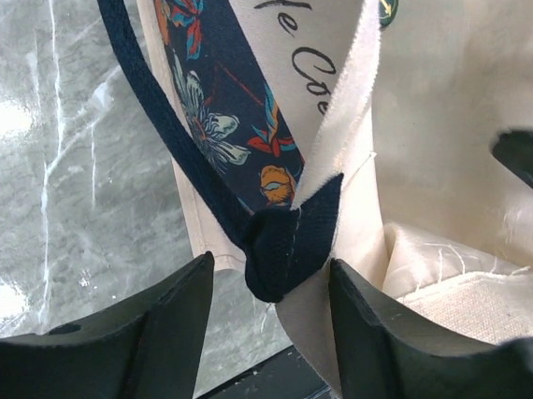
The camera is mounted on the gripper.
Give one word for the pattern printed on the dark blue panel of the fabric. Floral
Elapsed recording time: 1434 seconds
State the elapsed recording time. 1434 seconds
fingers to the point located at (291, 245) how far
Measure in centimetres. Round it. Return JSON. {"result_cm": 3}
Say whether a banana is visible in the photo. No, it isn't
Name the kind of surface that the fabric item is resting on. A grey marbled surface
